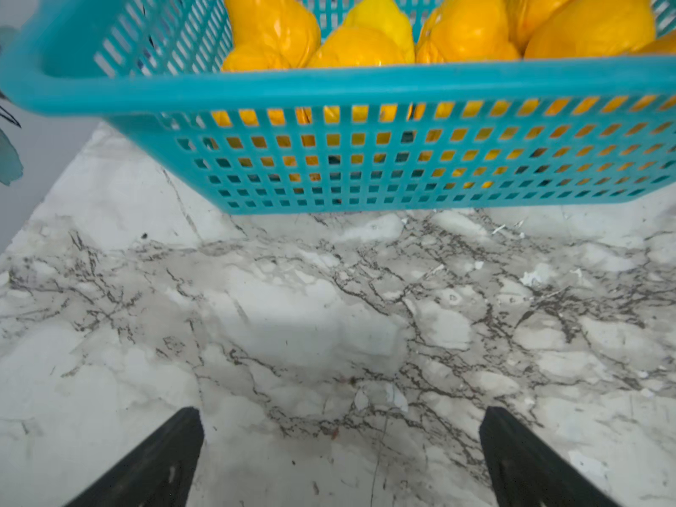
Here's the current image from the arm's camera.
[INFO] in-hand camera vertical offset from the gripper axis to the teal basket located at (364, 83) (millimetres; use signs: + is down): -94
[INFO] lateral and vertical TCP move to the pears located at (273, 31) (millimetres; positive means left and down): 43, -130
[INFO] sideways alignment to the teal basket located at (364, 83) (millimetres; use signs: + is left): -9
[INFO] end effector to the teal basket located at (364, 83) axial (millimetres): 40
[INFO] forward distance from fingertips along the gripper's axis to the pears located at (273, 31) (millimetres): 179
